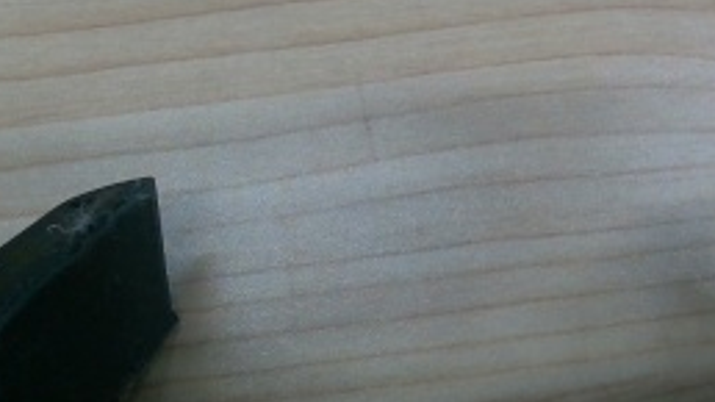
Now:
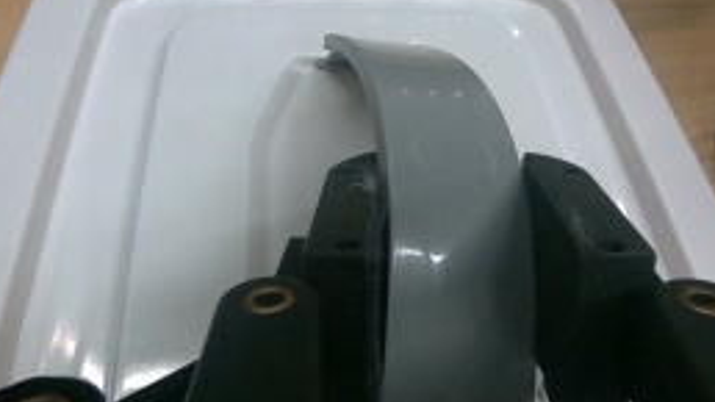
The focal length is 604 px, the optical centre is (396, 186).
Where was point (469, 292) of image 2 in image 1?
out of view
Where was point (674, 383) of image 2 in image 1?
on the gripper
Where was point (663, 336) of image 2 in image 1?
on the gripper
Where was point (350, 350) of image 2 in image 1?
on the gripper
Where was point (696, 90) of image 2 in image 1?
out of view
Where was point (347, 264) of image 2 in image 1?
on the gripper
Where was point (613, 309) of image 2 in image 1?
on the gripper
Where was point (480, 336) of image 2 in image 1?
out of view
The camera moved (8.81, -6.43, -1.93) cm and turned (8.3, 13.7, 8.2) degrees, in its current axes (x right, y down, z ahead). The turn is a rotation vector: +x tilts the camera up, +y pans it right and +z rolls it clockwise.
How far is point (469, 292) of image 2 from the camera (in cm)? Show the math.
In image 1: out of view, so can't triangulate
Depth ≈ 8.7 cm
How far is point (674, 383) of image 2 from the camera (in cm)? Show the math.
In image 1: it moves with the camera, so can't triangulate
Depth ≈ 6.2 cm
